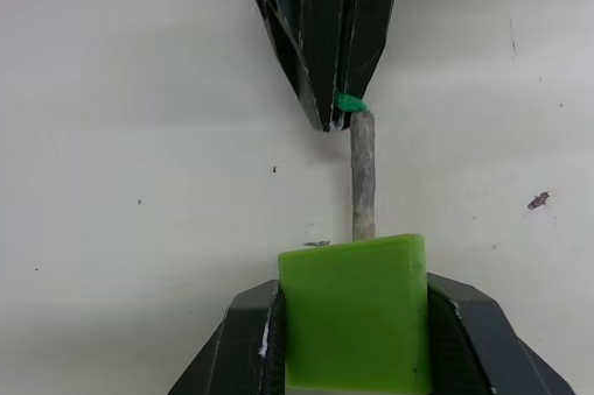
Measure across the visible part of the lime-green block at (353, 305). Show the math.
Actual size ≈ 2.7 cm
Edge pixels: (351, 244), (358, 390)
Size in the image = √((358 − 351)² + (390 − 244)²) = 146 px
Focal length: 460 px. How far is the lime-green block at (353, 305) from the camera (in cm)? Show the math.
Distance = focal length × actual size ÷ size in the image = 460 × 2.7 ÷ 146 = 8.5 cm
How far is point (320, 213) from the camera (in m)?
0.110
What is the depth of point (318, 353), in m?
0.089
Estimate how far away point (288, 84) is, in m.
0.115
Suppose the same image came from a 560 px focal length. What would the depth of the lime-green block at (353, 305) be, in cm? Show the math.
Distance = focal length × actual size ÷ size in the image = 560 × 2.7 ÷ 146 = 10.4 cm
